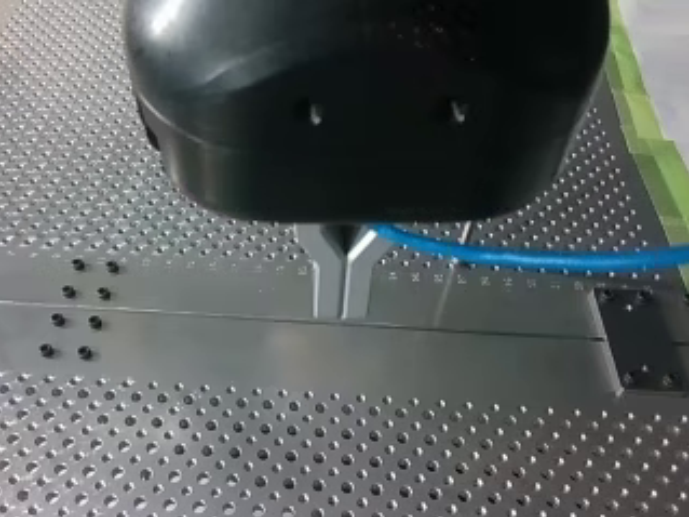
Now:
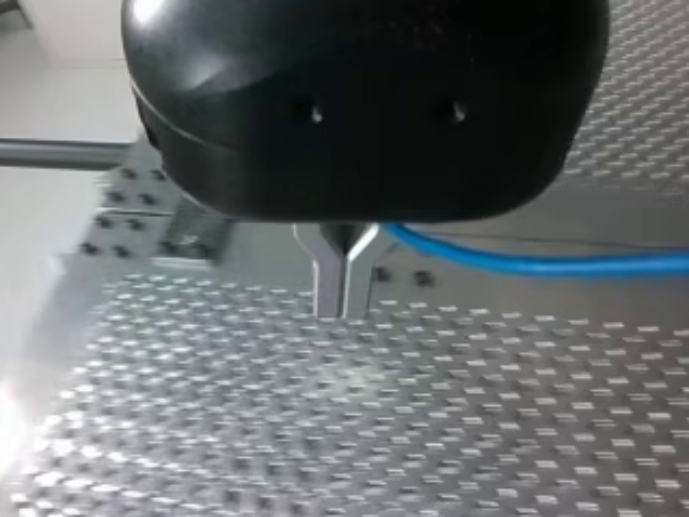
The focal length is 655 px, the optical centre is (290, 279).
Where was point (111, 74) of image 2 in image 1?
out of view
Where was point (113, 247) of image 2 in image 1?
out of view
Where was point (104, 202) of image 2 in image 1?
out of view
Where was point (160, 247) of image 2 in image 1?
out of view
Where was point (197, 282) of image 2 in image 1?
out of view
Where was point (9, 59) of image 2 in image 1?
out of view
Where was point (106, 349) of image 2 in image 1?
out of view
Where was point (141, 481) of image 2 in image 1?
out of view
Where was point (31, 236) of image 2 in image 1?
out of view
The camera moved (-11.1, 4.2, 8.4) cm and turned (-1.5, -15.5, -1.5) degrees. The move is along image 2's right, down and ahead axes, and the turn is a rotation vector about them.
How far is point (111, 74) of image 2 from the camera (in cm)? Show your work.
Same point in image 1: out of view, so can't triangulate
Depth by eye ≈ 197.1 cm
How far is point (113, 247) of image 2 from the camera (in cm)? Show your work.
Same point in image 1: out of view, so can't triangulate
Depth by eye ≈ 53.4 cm
